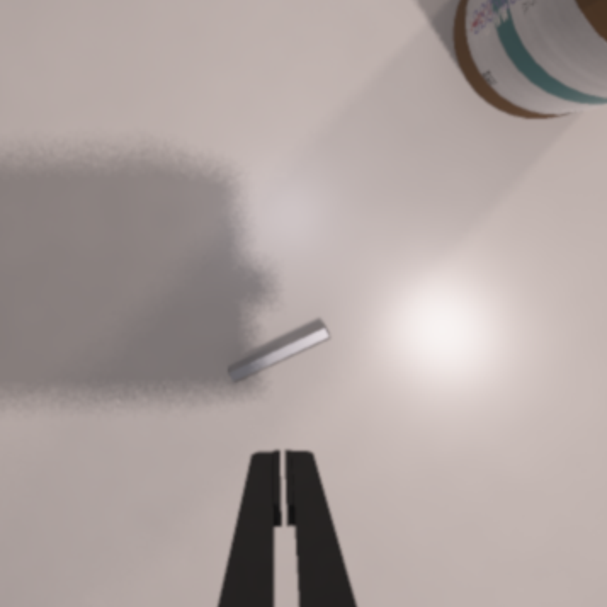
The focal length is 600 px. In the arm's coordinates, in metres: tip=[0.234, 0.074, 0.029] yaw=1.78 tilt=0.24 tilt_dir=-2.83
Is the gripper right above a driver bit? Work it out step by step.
Driver bit: at (279, 352)
Going straight down, the gripper lands at: (285, 359)
Gap right in the image ≈ -0.001 m
Gap up in the image ≈ 0.003 m
Image right, in the arm's axes = (cos(yaw), sin(yaw)) = (cos(1.78), sin(1.78)) = (-0.208, 0.978)
Image up, in the arm's axes = (-sin(yaw), cos(yaw)) = (-0.978, -0.208)
Move = gap right × image right + gap up × image up = -0.001 × (-0.208, 0.978) + 0.003 × (-0.978, -0.208) = (-0.003, -0.002) m
Goal = tip + move = (0.234, 0.074) + (-0.003, -0.002) = (0.231, 0.072) m
Length of the move = √((-0.003)² + (-0.002)²) = 0.004 m
Lined up (within 0.02 m)? 0.004 < 0.02, so yes
